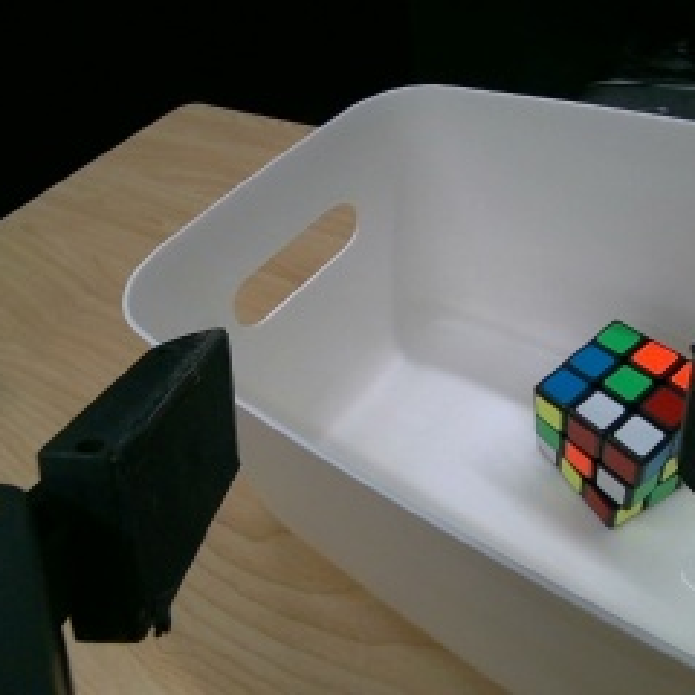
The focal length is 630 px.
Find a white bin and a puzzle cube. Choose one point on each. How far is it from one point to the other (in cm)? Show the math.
White bin: at (560, 215), depth ≈ 30.0 cm
Puzzle cube: at (609, 398), depth ≈ 26.4 cm
Offset in the image plane ≈ 8.5 cm
Depth offset = 30.0 - 26.4 = 3.6 cm
Distance = sqrt(offset in the image plane^2 + depth offset^2) = sqrt(8.5^2 + 3.6^2) = 9.2 cm
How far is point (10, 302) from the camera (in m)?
0.501
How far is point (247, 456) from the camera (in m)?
0.230
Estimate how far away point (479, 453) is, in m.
0.324
